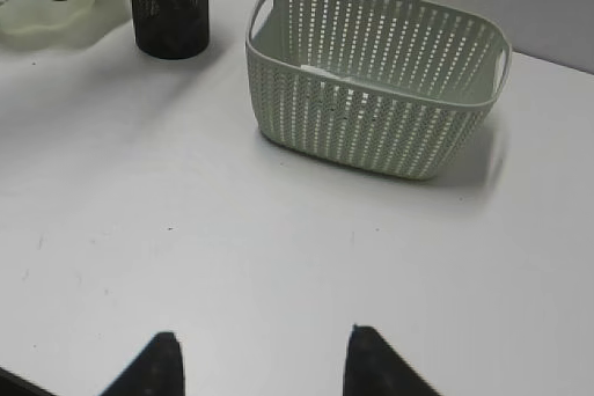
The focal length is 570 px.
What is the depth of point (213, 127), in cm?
52.1
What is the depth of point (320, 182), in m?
0.486
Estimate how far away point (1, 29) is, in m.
0.584
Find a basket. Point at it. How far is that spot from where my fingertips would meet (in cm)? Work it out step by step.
Where the fingertips would meet: pixel (268, 376), depth ≈ 12.1 cm
Basket: pixel (411, 74), depth ≈ 55.5 cm
Ahead = object depth − fingertip depth = 55.5 − 12.1 = 43.4 cm
Right of the fingertips ≈ 13.5 cm
Down from the fingertips ≈ -20.3 cm
Straight-line distance = √(ahead² + right² + down²) = √(43.4² + 13.5² + (-20.3)²) = 49.8 cm
